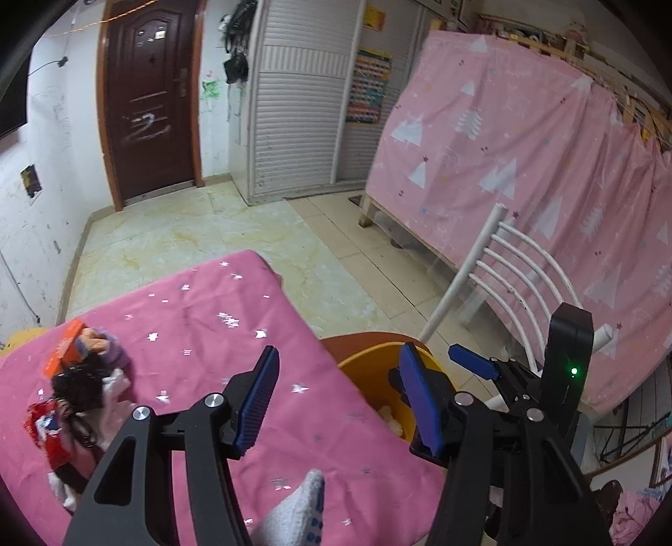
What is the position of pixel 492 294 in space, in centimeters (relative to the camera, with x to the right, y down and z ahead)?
(34.0, 1.8, 49.4)

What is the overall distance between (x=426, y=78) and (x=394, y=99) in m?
0.871

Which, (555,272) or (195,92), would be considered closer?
(555,272)

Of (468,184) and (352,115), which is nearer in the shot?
(468,184)

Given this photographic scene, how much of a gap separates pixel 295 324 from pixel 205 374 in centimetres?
11.3

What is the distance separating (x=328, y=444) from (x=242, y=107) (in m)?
1.893

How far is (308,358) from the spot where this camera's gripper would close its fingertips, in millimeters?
133

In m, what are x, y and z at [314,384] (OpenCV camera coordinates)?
(-0.022, 0.094, 0.235)

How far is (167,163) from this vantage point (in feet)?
5.615

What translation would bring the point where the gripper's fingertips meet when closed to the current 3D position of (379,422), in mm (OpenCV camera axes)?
(41, 96, 90)

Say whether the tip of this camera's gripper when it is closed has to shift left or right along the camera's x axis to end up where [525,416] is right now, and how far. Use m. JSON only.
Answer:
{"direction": "right", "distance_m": 0.061}

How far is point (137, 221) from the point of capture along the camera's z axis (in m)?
1.543

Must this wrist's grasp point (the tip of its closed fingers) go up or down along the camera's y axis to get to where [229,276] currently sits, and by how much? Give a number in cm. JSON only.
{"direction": "up", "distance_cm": 4.8}

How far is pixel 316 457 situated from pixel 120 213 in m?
2.458

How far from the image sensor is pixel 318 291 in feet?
4.393

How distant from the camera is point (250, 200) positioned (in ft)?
5.922

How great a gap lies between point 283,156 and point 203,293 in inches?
67.36

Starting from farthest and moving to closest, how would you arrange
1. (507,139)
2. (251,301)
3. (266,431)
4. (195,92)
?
(195,92)
(507,139)
(251,301)
(266,431)

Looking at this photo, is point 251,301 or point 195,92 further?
point 195,92

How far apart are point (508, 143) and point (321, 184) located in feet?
4.953

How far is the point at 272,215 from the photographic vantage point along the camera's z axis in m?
1.776

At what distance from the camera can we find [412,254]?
1.638 metres

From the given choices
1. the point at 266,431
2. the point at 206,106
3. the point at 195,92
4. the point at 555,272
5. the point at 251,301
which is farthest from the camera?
the point at 206,106

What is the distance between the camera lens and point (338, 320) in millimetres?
1226

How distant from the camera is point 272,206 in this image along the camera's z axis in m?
1.873

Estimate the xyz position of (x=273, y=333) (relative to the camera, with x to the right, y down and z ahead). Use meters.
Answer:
(-0.068, 0.050, 0.268)

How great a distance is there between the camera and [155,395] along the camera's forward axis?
0.190m
